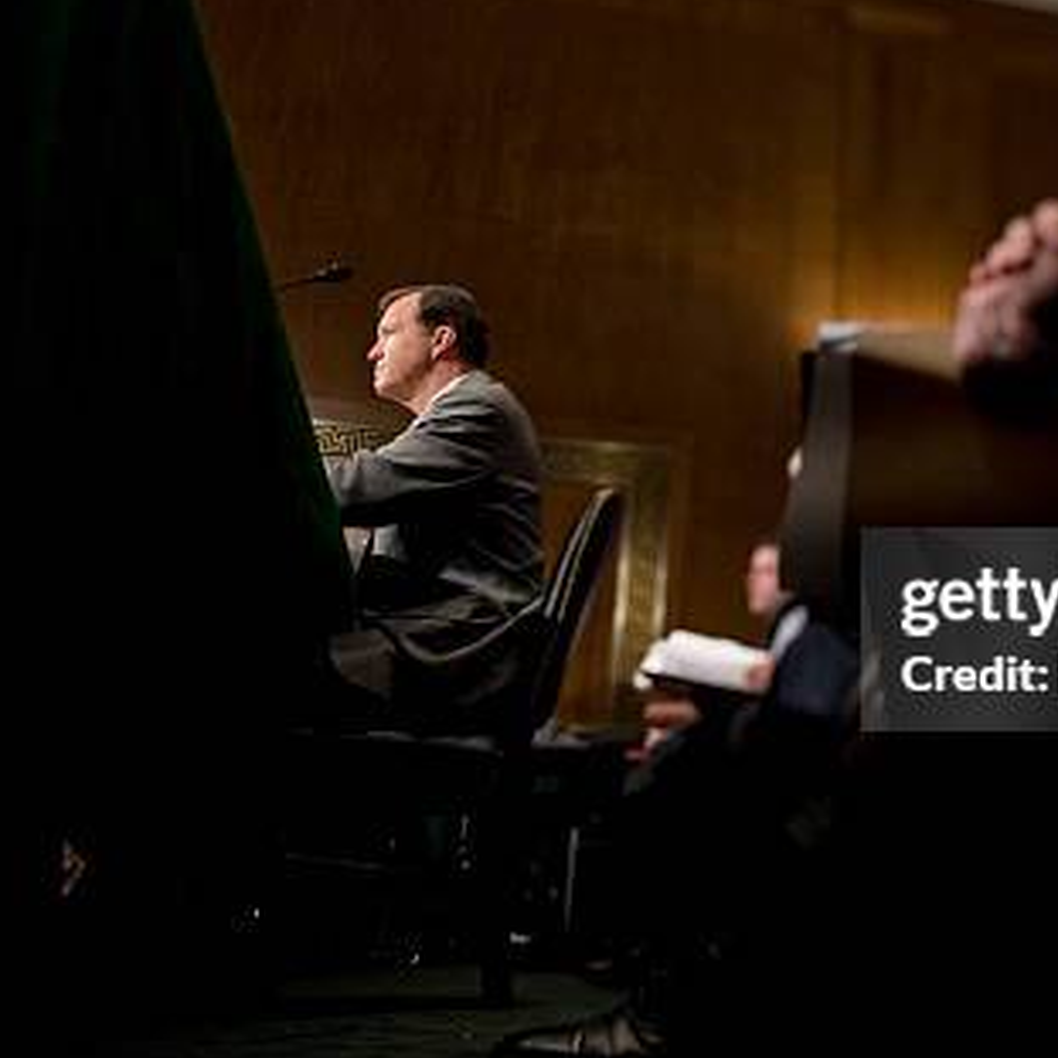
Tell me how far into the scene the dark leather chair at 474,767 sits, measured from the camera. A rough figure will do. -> 2.6 m
